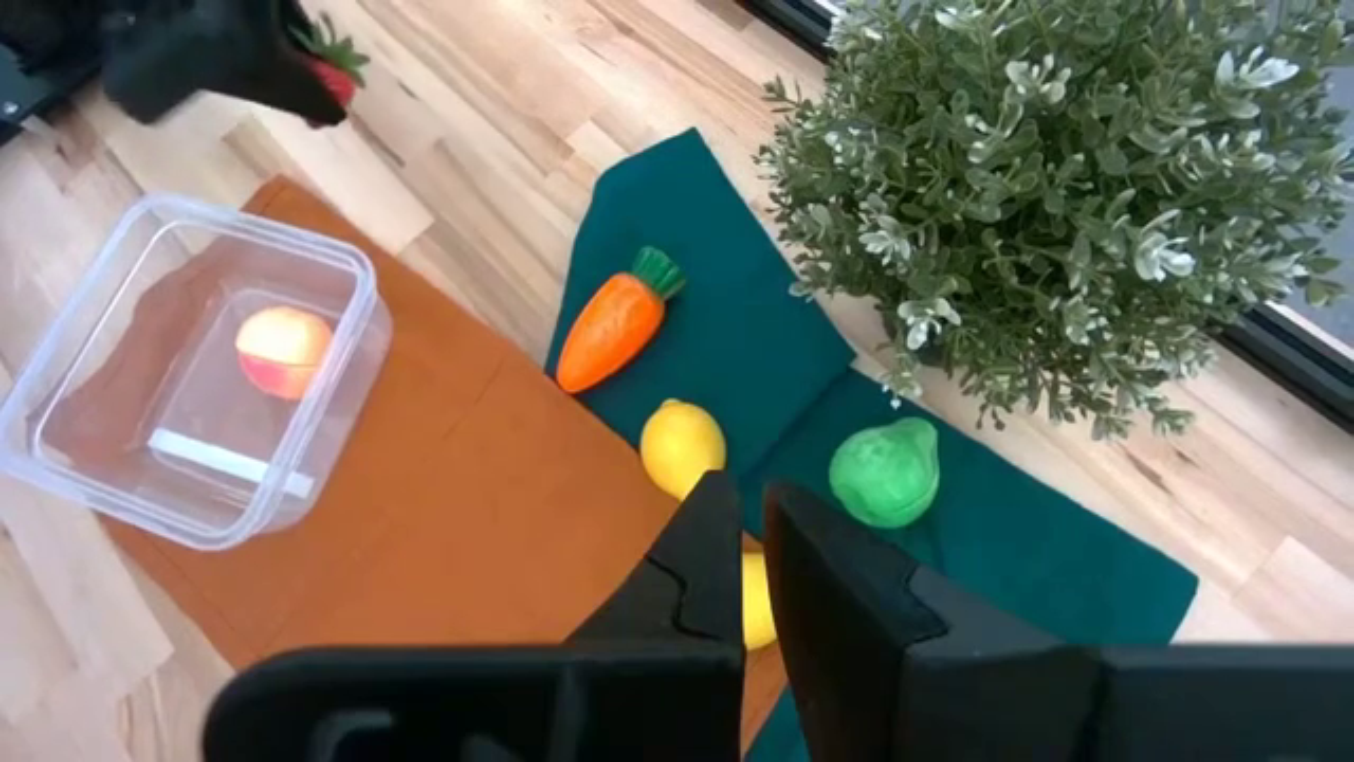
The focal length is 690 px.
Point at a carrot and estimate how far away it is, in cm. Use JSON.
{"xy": [612, 322], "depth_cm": 37.1}
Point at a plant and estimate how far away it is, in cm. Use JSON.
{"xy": [1058, 189], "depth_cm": 20.7}
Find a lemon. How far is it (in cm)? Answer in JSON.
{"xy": [682, 447], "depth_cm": 34.4}
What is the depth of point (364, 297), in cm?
35.6
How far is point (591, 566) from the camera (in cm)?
36.0
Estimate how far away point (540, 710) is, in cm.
3.6
